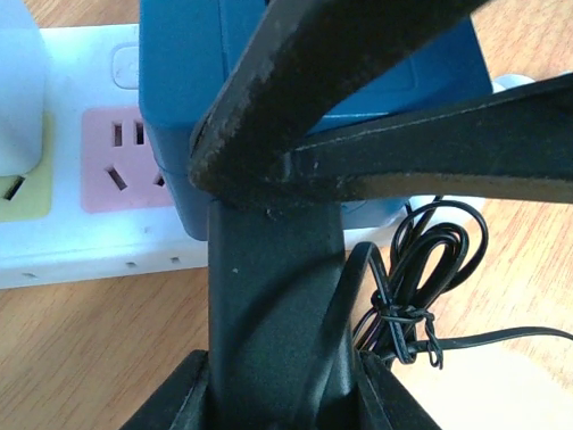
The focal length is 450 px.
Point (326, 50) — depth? Looks like 4.1 cm.
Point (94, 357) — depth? Looks like 14.0 cm.
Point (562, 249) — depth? Looks like 16.7 cm.
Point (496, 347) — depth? Looks like 15.4 cm.
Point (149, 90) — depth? Looks like 6.8 cm.
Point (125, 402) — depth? Looks like 13.7 cm.
